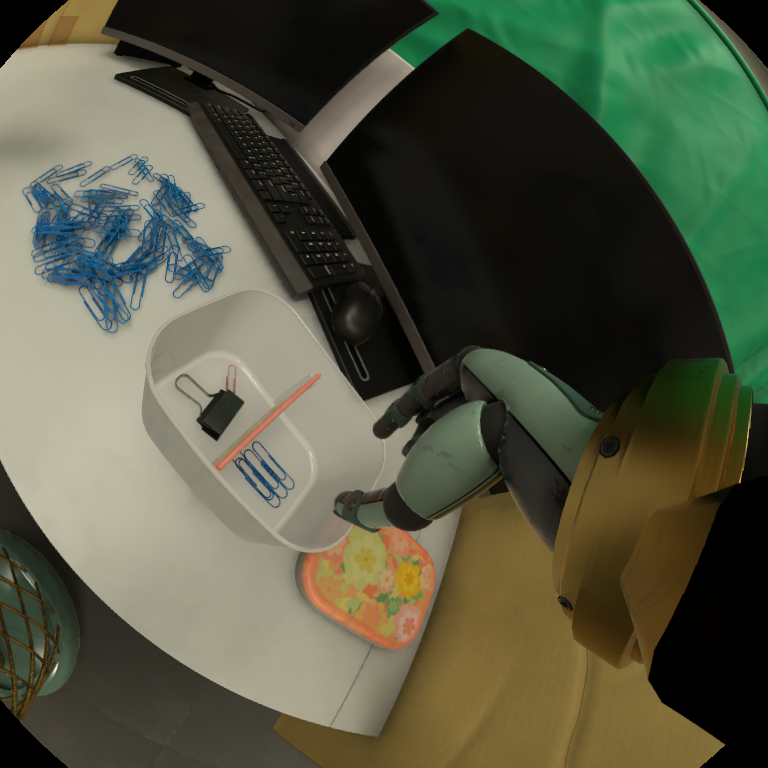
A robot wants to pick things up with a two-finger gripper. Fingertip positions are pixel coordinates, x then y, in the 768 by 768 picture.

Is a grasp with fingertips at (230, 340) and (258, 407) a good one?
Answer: No

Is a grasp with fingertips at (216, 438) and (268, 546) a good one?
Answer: Yes

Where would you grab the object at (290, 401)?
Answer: [[233, 414], [251, 470]]

